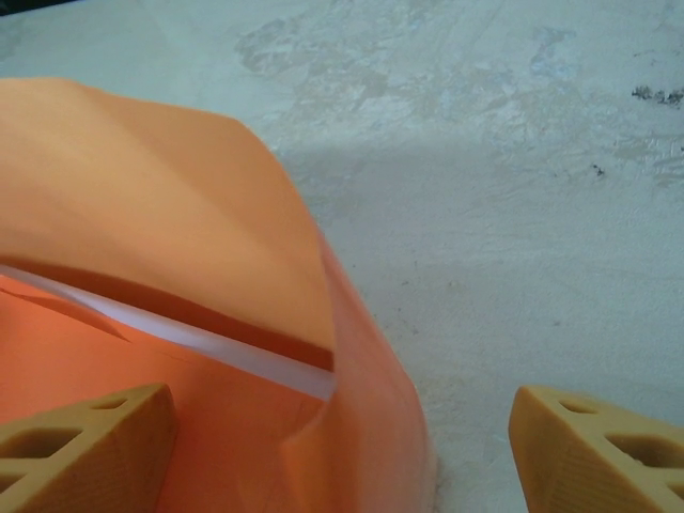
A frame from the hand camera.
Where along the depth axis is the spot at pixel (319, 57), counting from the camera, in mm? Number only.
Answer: 380
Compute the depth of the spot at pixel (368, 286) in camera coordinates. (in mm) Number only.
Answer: 263
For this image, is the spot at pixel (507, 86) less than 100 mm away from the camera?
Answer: no
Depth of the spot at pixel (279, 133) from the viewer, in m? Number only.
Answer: 0.346
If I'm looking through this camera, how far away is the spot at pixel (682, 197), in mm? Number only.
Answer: 242
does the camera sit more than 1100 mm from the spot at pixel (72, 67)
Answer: no
